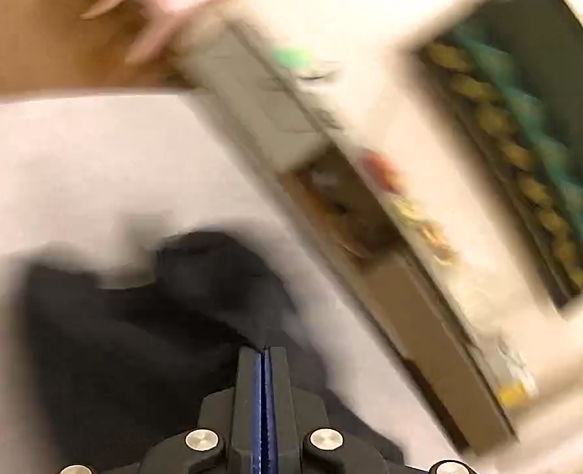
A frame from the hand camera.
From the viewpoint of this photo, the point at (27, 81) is 3.2 feet away.
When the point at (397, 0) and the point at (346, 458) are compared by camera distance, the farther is the point at (397, 0).
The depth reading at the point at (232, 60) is 5.2 feet.
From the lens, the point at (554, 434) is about 5.2 feet away.
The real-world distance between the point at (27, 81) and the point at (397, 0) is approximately 4.6 feet.
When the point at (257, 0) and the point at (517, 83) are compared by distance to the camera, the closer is the point at (517, 83).
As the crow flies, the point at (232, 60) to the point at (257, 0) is 1.1 feet.
